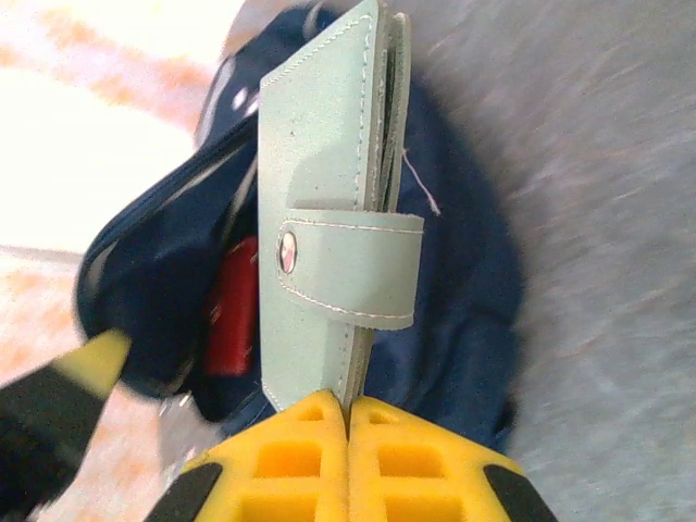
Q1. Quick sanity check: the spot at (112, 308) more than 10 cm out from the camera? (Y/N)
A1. Y

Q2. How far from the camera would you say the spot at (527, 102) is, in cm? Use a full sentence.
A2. The z-distance from the camera to the spot at (527, 102) is 26.9 cm.

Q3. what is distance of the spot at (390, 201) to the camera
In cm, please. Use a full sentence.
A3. The spot at (390, 201) is at a depth of 9.1 cm.

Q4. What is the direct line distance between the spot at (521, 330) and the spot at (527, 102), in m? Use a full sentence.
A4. In the real scene, the spot at (521, 330) and the spot at (527, 102) are separated by 0.143 m, point to point.

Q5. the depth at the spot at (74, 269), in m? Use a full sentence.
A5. Measured from the camera, the spot at (74, 269) is 0.834 m away.

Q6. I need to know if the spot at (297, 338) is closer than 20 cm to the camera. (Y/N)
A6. Y

